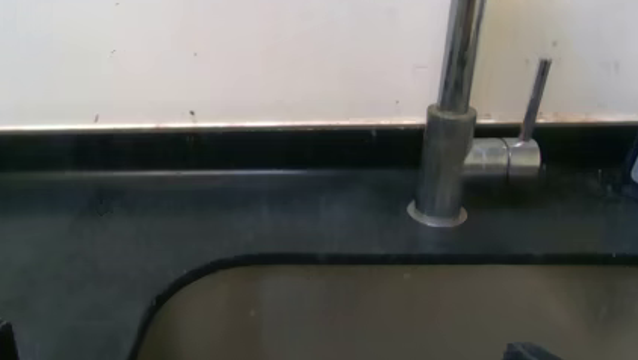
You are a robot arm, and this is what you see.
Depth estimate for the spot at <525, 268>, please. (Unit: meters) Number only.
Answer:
0.384
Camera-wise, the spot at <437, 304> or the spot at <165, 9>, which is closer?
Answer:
spot at <437, 304>
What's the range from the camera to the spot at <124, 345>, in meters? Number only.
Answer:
0.290
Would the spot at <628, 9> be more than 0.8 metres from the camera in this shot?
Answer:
no
